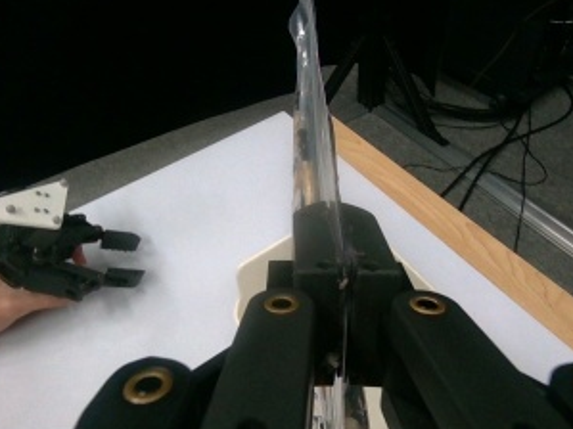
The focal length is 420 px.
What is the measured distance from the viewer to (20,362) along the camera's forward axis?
418mm

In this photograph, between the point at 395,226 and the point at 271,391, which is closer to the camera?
the point at 271,391

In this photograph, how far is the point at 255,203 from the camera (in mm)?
534

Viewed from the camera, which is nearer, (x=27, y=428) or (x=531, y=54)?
(x=27, y=428)

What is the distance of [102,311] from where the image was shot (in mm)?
449

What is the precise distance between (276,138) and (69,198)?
1.064 metres

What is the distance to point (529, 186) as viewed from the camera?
135.1 centimetres

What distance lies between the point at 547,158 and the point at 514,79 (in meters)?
0.307

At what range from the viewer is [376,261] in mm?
81

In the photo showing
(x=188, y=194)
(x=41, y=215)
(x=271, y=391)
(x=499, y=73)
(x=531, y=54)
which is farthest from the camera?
(x=499, y=73)

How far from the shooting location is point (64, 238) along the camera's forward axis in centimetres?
42.8

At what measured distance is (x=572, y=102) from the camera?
5.313 feet

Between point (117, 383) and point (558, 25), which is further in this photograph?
point (558, 25)

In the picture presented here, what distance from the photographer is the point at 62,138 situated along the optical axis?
1348 millimetres

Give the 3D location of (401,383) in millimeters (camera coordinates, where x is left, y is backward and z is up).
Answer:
(-20, -72, -29)

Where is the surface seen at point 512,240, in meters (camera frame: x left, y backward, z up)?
(-0.671, -1.226, -0.077)

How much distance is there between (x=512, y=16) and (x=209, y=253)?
1.401 m

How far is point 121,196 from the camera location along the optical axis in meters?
0.567

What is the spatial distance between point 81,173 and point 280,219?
3.991 ft

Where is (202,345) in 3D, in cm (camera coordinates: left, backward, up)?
(8.4, -41.4, -13.1)

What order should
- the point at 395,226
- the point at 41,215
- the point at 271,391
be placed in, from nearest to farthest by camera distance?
1. the point at 271,391
2. the point at 41,215
3. the point at 395,226

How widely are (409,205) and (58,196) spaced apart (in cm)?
39.9

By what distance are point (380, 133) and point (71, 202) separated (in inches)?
44.81
